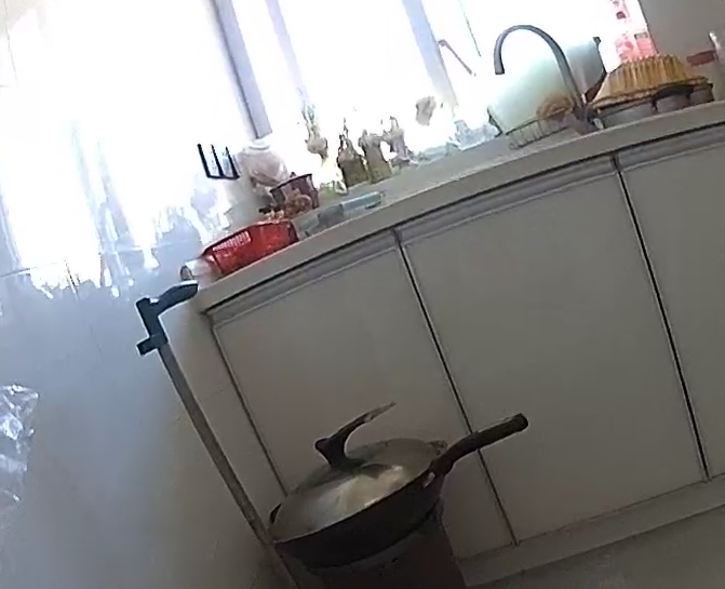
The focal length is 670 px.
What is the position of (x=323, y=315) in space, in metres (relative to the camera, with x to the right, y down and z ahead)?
(-0.072, 0.036, 1.236)

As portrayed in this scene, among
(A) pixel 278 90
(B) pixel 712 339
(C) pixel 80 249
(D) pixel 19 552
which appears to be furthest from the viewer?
(A) pixel 278 90

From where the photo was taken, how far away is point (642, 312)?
1.116 meters

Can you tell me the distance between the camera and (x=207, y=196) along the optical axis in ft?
5.023

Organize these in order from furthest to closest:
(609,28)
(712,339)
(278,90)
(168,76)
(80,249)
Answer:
(278,90)
(609,28)
(168,76)
(712,339)
(80,249)

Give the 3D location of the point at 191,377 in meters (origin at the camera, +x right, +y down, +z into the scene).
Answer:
(-0.311, 0.134, 1.174)

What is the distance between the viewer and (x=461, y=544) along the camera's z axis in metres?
1.244

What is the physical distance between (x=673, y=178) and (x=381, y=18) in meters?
1.087

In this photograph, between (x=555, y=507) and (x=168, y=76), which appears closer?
(x=555, y=507)

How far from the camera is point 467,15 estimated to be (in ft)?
5.792

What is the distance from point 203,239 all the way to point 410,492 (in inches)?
29.63

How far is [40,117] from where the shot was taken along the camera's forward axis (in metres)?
0.977

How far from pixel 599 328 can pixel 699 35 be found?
94.9 centimetres

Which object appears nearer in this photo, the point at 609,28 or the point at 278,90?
the point at 609,28

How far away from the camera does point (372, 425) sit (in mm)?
1235

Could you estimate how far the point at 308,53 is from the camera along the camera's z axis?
1.895 meters

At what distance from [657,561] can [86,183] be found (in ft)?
4.067

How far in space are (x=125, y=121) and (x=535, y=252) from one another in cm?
84.2

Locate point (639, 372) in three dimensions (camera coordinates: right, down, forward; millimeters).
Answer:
(499, 133, 1130)

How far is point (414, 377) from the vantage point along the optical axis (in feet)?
3.985

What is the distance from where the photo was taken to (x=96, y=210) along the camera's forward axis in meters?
1.070

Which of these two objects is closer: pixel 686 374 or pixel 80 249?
pixel 80 249

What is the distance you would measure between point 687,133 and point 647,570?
0.816 m
